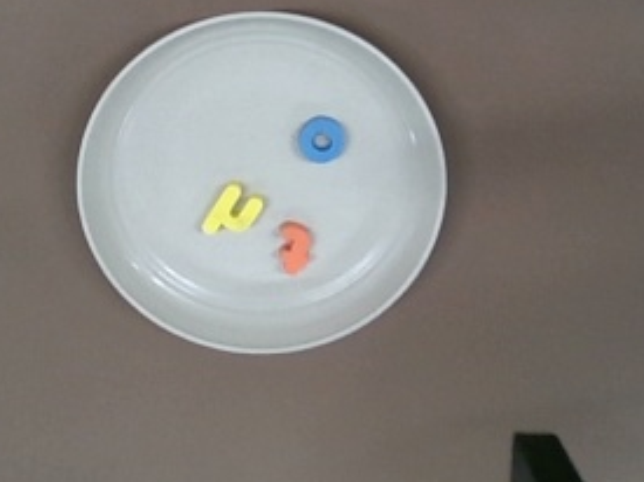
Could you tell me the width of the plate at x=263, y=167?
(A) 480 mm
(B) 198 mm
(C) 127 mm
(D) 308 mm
B
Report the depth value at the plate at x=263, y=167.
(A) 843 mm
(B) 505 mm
B
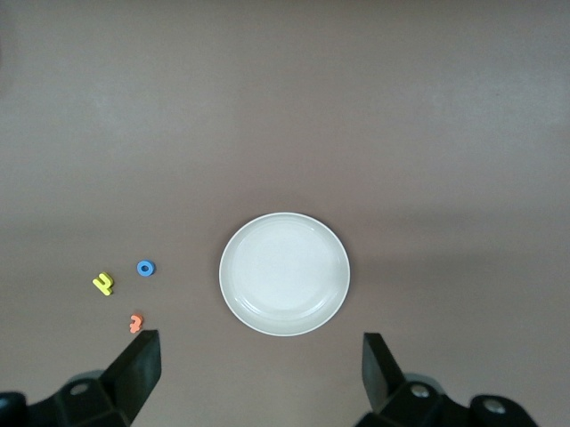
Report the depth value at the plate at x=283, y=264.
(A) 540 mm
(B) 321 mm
A
